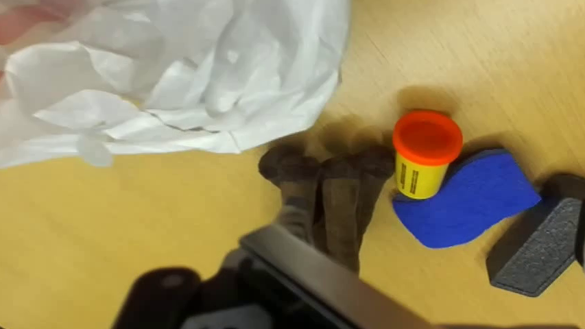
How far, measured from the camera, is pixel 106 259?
587mm

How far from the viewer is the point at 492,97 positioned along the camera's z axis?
0.351 m

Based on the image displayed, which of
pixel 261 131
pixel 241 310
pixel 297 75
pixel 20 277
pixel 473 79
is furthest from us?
pixel 20 277

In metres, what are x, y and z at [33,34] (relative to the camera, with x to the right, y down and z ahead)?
(-0.175, -0.089, 0.363)

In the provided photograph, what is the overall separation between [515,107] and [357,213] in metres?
0.146

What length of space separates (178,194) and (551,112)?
1.099 feet

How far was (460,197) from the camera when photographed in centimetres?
38.6

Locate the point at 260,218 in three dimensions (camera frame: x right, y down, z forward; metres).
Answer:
(-0.029, 0.052, 0.492)

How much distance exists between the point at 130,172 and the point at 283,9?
1.004 ft

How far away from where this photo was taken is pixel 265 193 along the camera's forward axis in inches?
18.40

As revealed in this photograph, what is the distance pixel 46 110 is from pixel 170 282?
21.4 centimetres

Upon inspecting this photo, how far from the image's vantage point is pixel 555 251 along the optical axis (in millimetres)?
398

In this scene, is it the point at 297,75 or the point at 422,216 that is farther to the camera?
the point at 422,216

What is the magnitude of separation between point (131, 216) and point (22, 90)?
246mm

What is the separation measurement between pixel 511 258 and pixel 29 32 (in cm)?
40.6

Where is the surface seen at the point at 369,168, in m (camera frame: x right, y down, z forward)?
(0.060, 0.003, 0.385)

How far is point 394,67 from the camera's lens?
355 millimetres

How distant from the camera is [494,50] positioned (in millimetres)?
328

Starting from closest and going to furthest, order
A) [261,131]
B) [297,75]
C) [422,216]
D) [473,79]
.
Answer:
[297,75] → [261,131] → [473,79] → [422,216]

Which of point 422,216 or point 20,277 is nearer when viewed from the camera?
point 422,216

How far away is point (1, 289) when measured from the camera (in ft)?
2.213

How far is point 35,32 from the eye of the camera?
1.194 feet

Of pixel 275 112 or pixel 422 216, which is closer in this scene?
pixel 275 112
